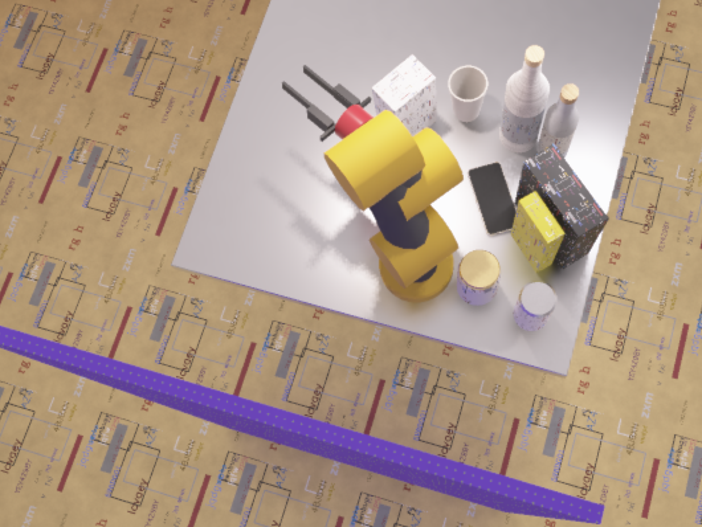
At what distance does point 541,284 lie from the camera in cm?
139.1

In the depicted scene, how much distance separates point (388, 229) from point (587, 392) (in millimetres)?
1163

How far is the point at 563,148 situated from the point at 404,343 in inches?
37.70

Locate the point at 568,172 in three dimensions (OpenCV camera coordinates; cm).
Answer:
(36.9, -15.4, 136.6)

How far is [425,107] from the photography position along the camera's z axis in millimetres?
1545

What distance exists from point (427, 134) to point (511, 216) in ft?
1.095

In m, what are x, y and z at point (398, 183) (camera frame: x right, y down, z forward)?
(0.072, -0.121, 1.237)

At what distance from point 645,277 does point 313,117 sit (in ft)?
4.391

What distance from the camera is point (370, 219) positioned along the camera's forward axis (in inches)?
62.58

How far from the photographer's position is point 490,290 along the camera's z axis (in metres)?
1.426

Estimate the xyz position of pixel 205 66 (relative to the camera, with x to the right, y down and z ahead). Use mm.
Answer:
(-462, -629, 2662)

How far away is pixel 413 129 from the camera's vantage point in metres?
1.584

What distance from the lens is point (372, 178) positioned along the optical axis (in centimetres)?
120.5

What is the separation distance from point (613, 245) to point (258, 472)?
3.969ft

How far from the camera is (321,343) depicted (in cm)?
235.9

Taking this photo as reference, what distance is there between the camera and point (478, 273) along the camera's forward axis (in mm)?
1411

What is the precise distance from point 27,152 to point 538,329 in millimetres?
1852

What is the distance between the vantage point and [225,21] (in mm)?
2702
